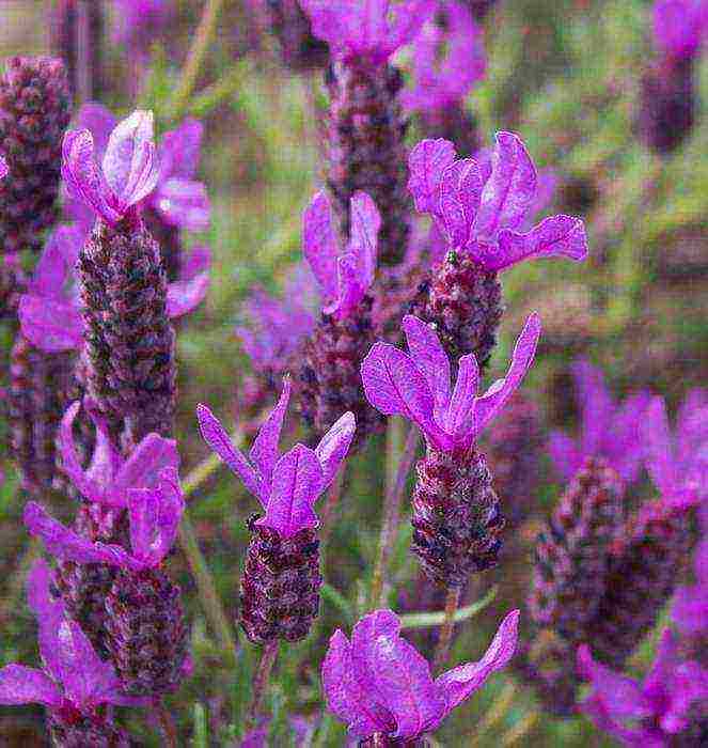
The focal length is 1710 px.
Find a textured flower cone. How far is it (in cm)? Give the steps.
Location: (127, 331)
Edges: (116, 231), (140, 438)
Apparent span = sqrt((140 - 116)^2 + (438 - 231)^2) = 208 px
True span ≈ 2.8 cm
Depth = focal length * true span / apparent span = 1710 * 2.8 / 208 = 23.0 cm
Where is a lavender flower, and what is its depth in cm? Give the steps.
Location: (449, 443)
Edges: (425, 324), (463, 582)
Apparent span = sqrt((463 - 425)^2 + (582 - 324)^2) = 261 px
True span ≈ 3.4 cm
Depth = focal length * true span / apparent span = 1710 * 3.4 / 261 = 22.3 cm
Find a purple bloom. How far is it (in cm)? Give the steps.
Location: (399, 679)
Edges: (325, 687), (506, 664)
Apparent span = sqrt((506 - 325)^2 + (687 - 664)^2) = 182 px
True span ≈ 2.3 cm
Depth = focal length * true span / apparent span = 1710 * 2.3 / 182 = 21.6 cm
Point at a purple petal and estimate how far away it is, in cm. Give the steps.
Location: (512, 375)
Edges: (476, 432), (539, 317)
Apparent span = sqrt((539 - 476)^2 + (432 - 317)^2) = 131 px
True span ≈ 1.6 cm
Depth = focal length * true span / apparent span = 1710 * 1.6 / 131 = 20.9 cm
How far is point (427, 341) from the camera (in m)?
0.22
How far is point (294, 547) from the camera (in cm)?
22.2
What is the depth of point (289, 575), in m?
0.22
